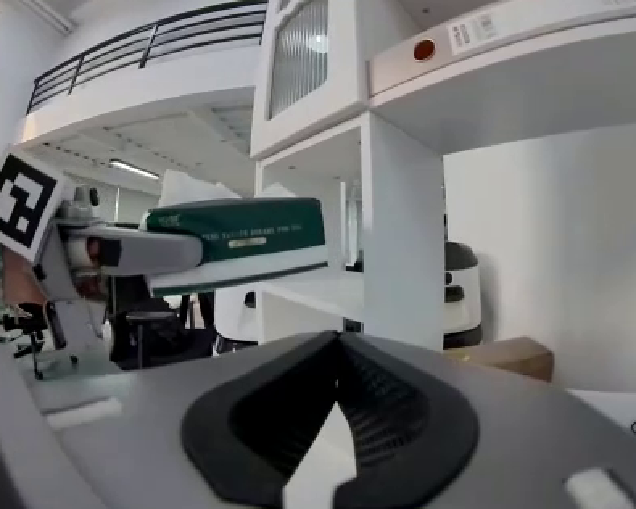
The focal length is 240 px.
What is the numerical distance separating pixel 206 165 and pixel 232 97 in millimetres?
2920

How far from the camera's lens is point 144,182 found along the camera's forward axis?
200.97 inches

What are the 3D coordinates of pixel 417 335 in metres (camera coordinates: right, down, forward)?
(0.149, 0.128, 0.351)

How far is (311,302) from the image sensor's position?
0.35m

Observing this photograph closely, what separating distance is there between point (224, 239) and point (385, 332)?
0.22 metres

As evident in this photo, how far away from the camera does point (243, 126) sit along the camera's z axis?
2.93 metres

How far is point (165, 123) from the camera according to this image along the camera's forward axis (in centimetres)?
269.8

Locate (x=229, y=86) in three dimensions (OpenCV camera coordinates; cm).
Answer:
(-80.8, -143.6, 176.6)

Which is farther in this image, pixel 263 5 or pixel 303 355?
pixel 263 5

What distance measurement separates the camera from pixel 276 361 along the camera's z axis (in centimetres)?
8.6

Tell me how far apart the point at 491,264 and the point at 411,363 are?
129.4 cm

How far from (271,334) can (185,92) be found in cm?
240.4

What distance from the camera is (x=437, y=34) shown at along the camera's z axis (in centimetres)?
17.6

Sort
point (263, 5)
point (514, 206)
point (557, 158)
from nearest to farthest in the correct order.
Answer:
point (557, 158) → point (514, 206) → point (263, 5)

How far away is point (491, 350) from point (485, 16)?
995 millimetres

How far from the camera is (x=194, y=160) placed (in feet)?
13.84

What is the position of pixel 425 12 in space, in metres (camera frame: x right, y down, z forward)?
(0.219, -0.497, 0.325)

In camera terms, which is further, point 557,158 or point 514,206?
point 514,206

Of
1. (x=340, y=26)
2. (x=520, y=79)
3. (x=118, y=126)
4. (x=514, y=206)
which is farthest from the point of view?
(x=118, y=126)

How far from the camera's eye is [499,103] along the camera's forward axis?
0.21m

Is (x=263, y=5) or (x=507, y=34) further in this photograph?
(x=263, y=5)

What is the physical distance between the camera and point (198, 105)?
208.4 centimetres

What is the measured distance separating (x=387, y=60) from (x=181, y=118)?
333.5 cm
